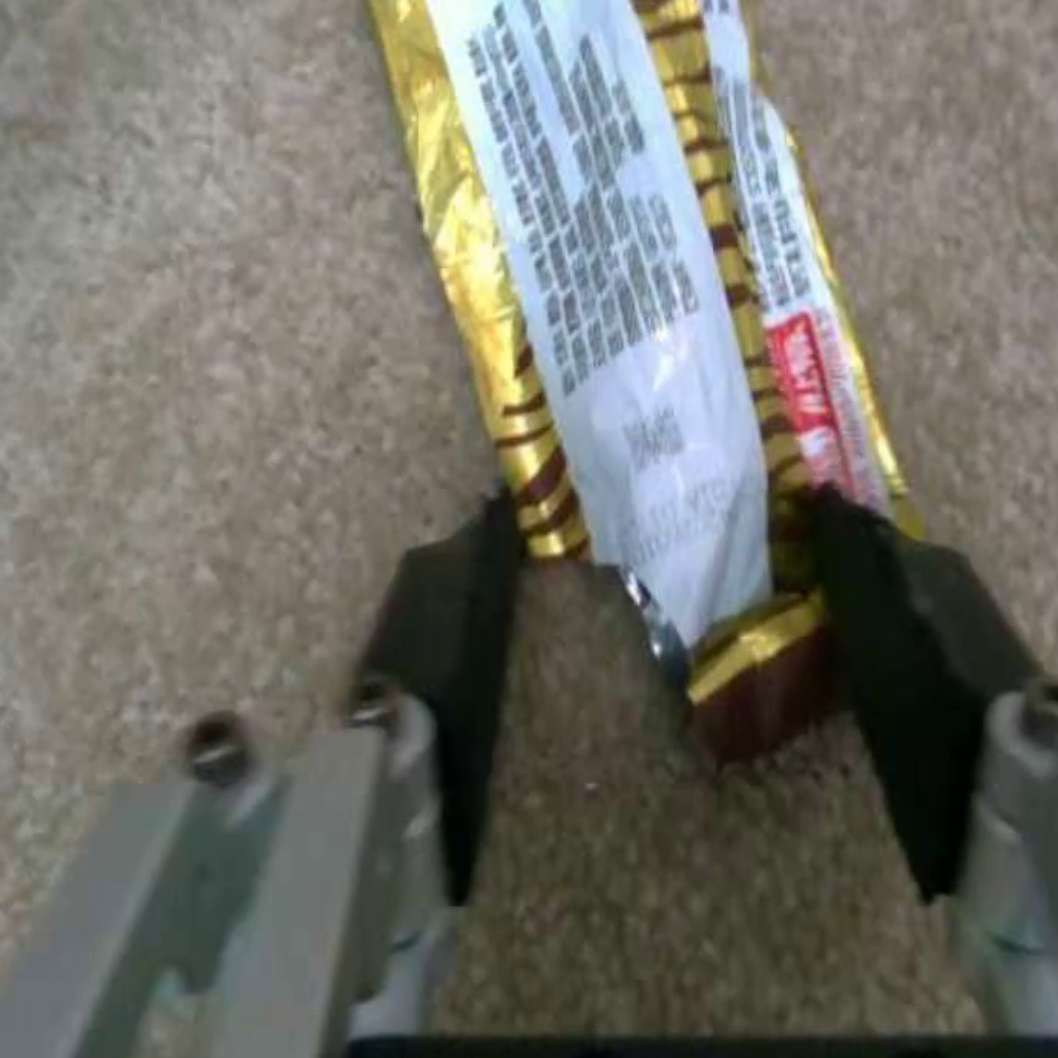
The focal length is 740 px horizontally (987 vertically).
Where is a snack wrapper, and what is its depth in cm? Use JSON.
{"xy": [666, 425], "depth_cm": 11.4}
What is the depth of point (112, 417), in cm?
13.0
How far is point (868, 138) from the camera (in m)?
0.141
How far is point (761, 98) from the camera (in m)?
0.123
